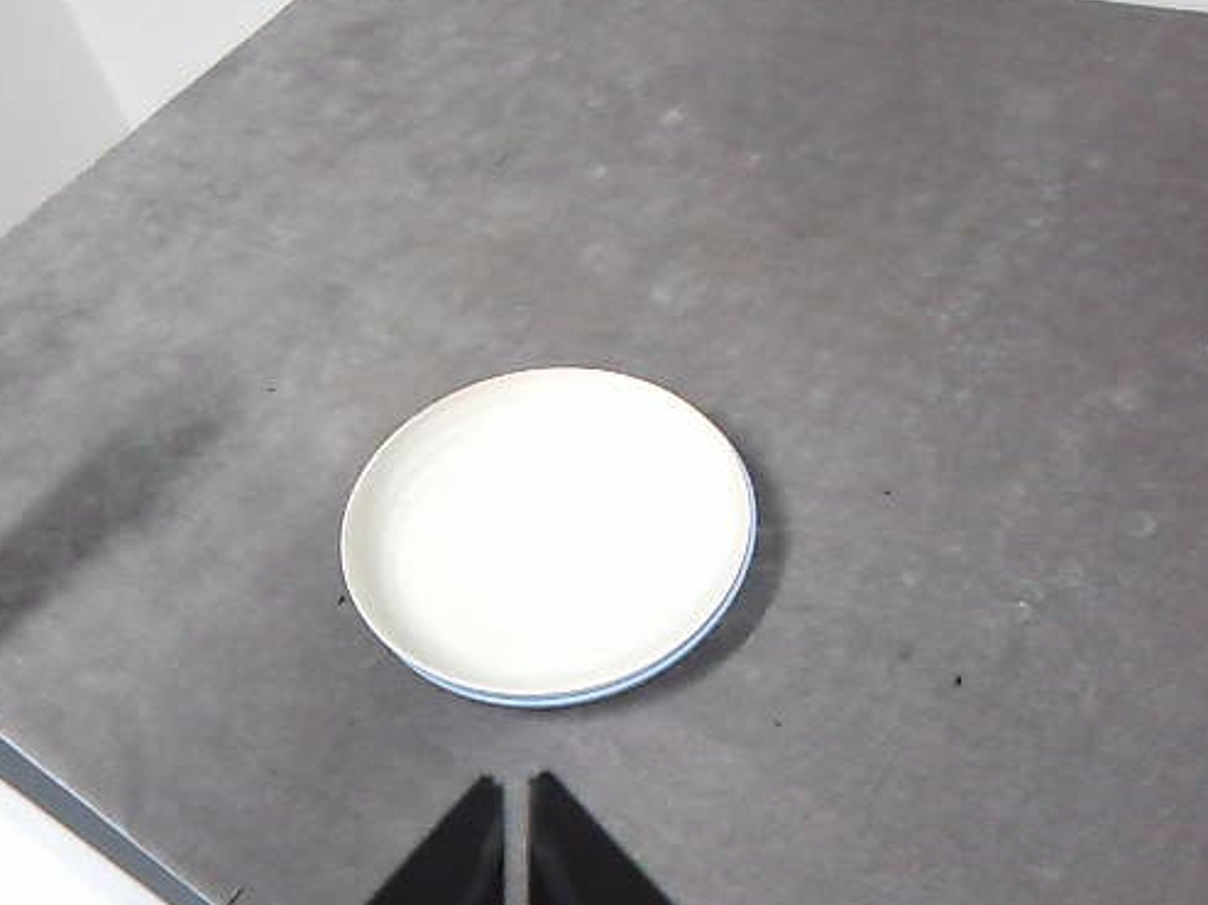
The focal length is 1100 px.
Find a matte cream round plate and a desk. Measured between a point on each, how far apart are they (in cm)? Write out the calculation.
Matte cream round plate: pixel (546, 534), depth: about 55.4 cm
Desk: pixel (981, 331), depth: about 58.4 cm
Difference across the image: about 25.4 cm
Depth difference = 58.4 - 55.4 = 3.0 cm
Total distance = sqrt(difference across the image^2 + depth difference^2) = sqrt(25.4^2 + 3.0^2) = 25.6 cm
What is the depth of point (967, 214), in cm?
63.8
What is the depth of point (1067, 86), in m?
0.683
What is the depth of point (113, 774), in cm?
53.9
